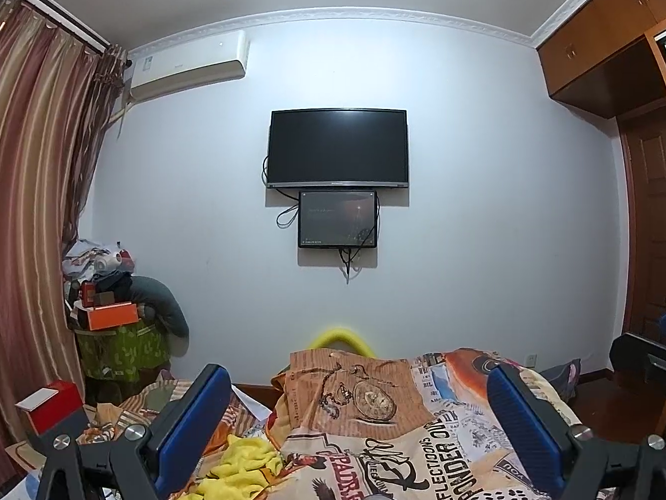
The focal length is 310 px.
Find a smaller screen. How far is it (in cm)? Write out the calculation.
Pixel: (337, 219)
Endpoints: (297, 220), (377, 221)
Size in pixels = sqrt((377 - 297)^2 + (221 - 220)^2) = 80 px
Real size ≈ 40.0 cm
Distance from the camera = focal length * real size / size in pixels = 310 * 40.0 / 80 = 155.0 cm
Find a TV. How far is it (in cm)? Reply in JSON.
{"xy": [338, 150], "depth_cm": 147.5}
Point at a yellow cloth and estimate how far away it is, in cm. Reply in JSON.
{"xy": [229, 483], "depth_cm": 44.6}
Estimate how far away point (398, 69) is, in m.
1.500
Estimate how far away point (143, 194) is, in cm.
150.8
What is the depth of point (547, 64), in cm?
142.2
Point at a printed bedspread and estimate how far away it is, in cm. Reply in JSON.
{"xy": [438, 458], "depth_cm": 48.6}
